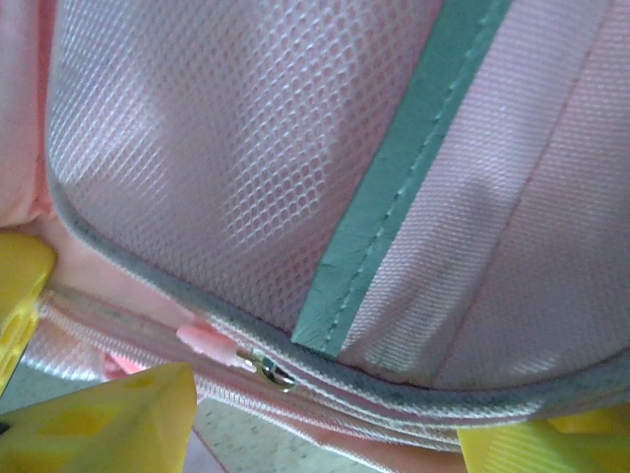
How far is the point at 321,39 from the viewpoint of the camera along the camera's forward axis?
2.48 inches

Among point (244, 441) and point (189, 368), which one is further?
point (244, 441)

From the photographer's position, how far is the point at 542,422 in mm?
63

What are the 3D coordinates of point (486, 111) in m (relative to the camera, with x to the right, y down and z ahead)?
(0.028, -0.021, 0.064)

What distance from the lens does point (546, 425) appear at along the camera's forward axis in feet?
0.204

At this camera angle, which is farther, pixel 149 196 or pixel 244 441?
pixel 244 441

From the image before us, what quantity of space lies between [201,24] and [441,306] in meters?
0.068

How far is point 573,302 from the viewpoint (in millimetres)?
70

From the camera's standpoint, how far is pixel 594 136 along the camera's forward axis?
0.066 m

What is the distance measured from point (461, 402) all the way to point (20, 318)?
0.387 ft

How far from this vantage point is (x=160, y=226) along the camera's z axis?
8.1cm

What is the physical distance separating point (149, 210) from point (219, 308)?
26 mm

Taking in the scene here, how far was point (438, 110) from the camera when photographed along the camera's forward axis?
0.206ft

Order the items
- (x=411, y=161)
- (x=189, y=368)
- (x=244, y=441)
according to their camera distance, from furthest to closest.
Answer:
1. (x=244, y=441)
2. (x=189, y=368)
3. (x=411, y=161)

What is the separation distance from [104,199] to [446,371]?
80 mm

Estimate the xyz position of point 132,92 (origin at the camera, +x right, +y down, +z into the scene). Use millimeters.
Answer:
(-36, -29, 75)

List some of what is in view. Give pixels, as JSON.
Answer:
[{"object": "mesh panel", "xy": [226, 148]}]

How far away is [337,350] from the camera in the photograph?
75 millimetres
